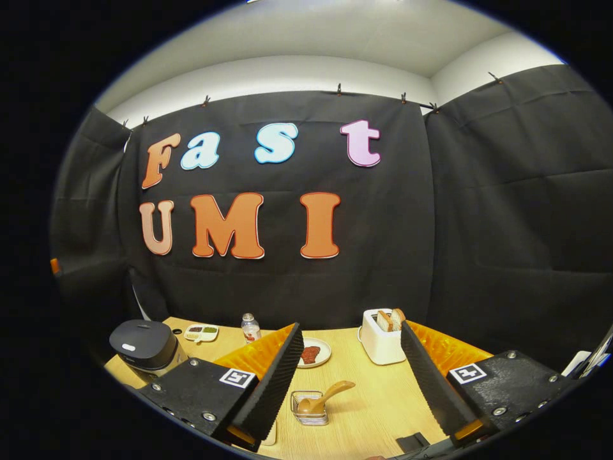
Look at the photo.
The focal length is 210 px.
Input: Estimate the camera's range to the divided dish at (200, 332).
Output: Somewhere near 739 mm.
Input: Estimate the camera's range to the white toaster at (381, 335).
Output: Somewhere near 484 mm.
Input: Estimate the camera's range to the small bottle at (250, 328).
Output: Somewhere near 610 mm.
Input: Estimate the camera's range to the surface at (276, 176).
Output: Somewhere near 852 mm.
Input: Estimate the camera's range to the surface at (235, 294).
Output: Somewhere near 870 mm.
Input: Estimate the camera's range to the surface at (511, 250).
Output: Somewhere near 432 mm.
